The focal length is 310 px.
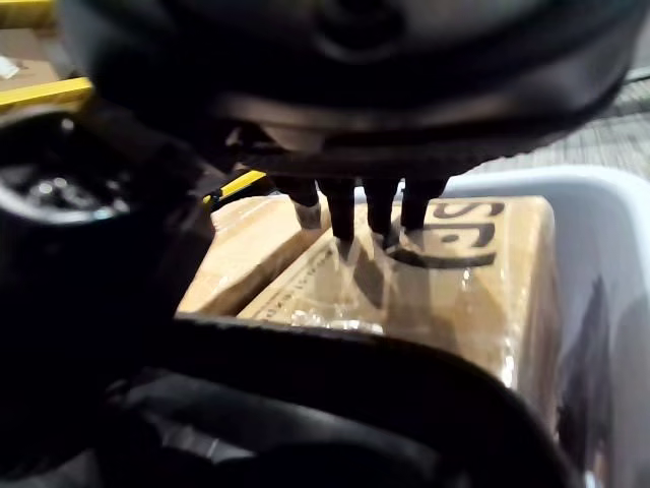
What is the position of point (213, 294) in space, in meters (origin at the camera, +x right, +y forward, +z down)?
(-0.064, 0.166, 0.025)

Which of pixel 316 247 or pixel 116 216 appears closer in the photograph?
pixel 116 216

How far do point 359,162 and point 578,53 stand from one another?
3.8 cm

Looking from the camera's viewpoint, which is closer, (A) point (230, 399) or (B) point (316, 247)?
(A) point (230, 399)

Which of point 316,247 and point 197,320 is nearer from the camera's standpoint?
point 197,320

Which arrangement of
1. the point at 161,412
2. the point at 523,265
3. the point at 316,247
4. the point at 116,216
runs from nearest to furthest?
the point at 116,216
the point at 161,412
the point at 523,265
the point at 316,247

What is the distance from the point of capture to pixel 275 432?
0.245ft

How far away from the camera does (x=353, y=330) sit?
102 mm

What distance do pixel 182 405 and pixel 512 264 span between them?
0.120 metres

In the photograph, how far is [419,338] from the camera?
0.093m

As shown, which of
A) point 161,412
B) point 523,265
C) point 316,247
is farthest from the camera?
point 316,247

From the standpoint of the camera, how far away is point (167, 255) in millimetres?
70

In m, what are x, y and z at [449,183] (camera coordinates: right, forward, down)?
(0.089, 0.235, -0.050)

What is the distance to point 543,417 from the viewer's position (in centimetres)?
9.2

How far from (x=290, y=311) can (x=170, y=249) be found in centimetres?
7.3

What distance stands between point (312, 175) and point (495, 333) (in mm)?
68

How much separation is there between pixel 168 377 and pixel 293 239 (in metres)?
0.113

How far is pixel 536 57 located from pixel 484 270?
0.082m

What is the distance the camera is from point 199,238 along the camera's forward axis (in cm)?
7.4

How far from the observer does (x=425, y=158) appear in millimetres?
63

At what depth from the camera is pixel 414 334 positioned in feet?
0.306

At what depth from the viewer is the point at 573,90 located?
1.93 inches

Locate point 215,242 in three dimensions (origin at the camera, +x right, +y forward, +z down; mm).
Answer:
(-88, 232, -5)
